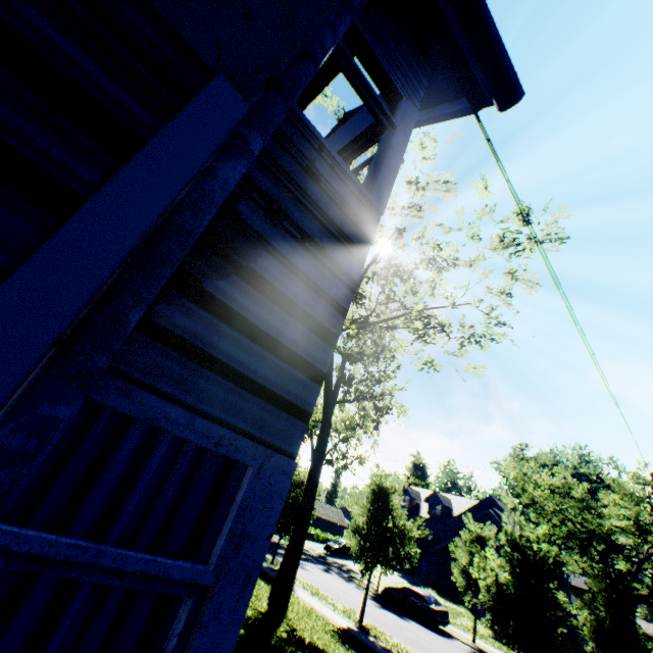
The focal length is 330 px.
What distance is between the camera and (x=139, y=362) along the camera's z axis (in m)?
1.28

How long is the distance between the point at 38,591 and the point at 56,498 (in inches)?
12.3

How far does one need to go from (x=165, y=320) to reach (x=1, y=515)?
0.86m

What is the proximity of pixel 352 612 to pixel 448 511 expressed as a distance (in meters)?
32.8

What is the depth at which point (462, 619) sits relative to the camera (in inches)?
1073

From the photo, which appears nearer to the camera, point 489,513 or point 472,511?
point 489,513

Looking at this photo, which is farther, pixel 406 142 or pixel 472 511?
pixel 472 511

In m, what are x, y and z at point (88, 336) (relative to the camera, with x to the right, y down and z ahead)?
(-0.57, 0.02, 0.78)

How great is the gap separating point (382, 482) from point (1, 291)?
20929mm

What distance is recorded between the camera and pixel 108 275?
0.78 metres

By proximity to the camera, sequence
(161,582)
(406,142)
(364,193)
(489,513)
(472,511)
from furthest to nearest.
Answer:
1. (472,511)
2. (489,513)
3. (406,142)
4. (364,193)
5. (161,582)

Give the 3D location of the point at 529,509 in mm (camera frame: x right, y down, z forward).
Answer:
(17088, 15452, 27547)

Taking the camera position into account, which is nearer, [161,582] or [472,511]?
[161,582]

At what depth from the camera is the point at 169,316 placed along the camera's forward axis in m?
1.39

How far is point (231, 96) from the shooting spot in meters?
1.11

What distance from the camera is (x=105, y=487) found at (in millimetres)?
1357

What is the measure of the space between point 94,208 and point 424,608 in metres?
29.4

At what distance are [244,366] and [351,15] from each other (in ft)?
6.71

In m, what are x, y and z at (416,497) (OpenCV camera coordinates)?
(13.35, 25.27, 48.28)

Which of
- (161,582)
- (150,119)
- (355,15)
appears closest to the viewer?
(150,119)

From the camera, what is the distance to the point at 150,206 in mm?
867

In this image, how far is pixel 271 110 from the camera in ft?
4.27

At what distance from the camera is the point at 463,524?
3481 cm
